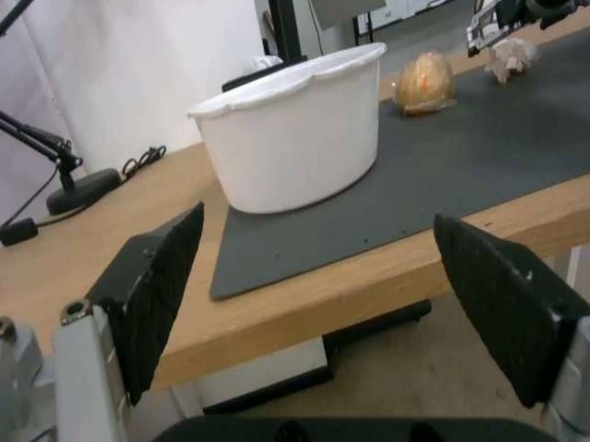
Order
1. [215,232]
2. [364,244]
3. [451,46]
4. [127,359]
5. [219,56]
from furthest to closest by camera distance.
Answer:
[451,46] > [219,56] > [215,232] > [364,244] > [127,359]

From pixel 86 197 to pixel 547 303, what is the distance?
721mm

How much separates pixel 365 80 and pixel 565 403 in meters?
0.250

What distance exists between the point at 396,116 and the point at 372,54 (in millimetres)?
201

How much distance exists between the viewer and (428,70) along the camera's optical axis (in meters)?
0.415

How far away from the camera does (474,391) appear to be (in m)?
0.959

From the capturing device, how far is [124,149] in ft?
2.628

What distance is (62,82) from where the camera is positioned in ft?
2.433

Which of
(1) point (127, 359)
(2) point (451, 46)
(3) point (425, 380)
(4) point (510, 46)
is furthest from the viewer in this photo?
(2) point (451, 46)

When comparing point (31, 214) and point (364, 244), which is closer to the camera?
point (364, 244)

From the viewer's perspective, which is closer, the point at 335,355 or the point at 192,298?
the point at 192,298

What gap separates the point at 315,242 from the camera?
26.0 centimetres

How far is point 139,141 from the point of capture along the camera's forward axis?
79.9 centimetres

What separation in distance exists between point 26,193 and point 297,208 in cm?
84.0

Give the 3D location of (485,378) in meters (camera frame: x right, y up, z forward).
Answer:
(0.630, -0.392, 0.980)

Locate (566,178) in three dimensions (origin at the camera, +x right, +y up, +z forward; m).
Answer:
(0.211, 0.025, 0.231)

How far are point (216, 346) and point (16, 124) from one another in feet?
2.149

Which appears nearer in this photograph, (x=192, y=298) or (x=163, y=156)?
(x=192, y=298)

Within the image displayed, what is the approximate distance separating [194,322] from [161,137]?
2.211 feet

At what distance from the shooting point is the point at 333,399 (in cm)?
107.4

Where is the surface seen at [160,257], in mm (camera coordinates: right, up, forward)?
(-42, -8, 93)

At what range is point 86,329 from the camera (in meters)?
0.068

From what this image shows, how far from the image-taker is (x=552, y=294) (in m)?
0.076
